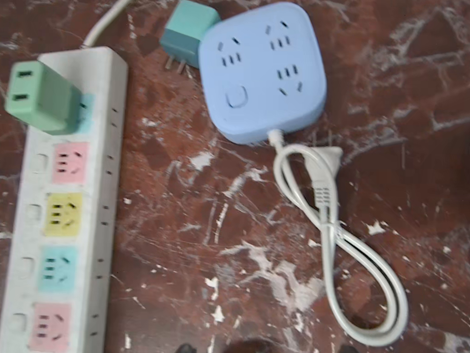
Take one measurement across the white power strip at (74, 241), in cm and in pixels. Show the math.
True size ≈ 8.4 cm
Endpoints: (14, 231), (112, 248)
Apparent size = √((112 - 14)² + (248 - 231)²) = 99 px
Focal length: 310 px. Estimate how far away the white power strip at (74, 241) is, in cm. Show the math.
Distance from the camera = focal length × true size / apparent size = 310 × 8.4 / 99 = 26.3 cm
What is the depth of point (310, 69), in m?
0.244
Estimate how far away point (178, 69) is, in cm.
30.3
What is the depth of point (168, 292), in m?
0.267
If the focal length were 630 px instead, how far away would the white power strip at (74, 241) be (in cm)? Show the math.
Distance from the camera = focal length × true size / apparent size = 630 × 8.4 / 99 = 53.5 cm
